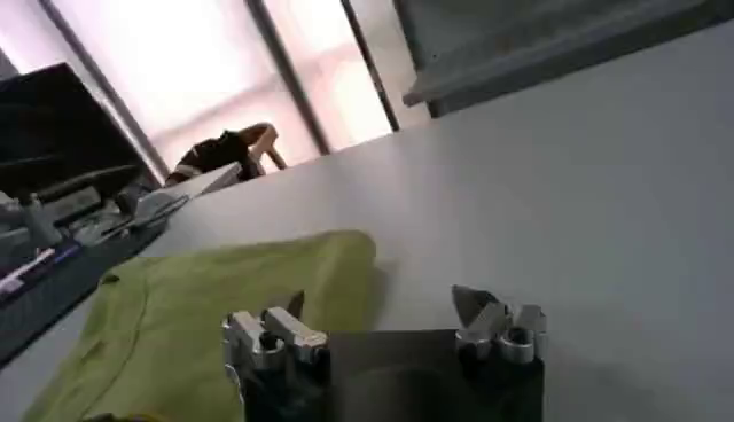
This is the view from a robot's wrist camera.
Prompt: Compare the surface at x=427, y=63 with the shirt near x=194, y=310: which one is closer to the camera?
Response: The shirt near x=194, y=310

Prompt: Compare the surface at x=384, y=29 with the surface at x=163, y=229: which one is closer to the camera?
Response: The surface at x=163, y=229

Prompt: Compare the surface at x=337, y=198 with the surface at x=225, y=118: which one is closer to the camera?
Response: The surface at x=337, y=198

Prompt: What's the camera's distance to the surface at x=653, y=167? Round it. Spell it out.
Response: Twenty-six centimetres

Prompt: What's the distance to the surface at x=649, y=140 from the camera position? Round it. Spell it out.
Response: Twenty-nine centimetres

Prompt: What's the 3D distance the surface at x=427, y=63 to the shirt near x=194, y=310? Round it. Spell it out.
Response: One hundred thirty-one centimetres

